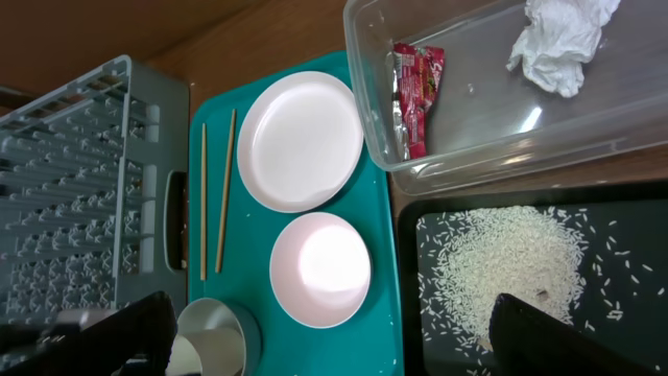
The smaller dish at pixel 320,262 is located 30.7cm from the end effector's fingertips.
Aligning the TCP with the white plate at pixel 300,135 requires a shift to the left.
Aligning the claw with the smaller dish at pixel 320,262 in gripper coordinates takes 1.3cm to the left and 17.4cm down.
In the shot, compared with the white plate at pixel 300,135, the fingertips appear lower.
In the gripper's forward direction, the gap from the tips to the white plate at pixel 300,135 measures 36.5cm.
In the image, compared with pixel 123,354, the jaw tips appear higher.
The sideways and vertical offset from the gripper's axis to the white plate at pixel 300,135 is 4.3cm to the left and 5.4cm down.
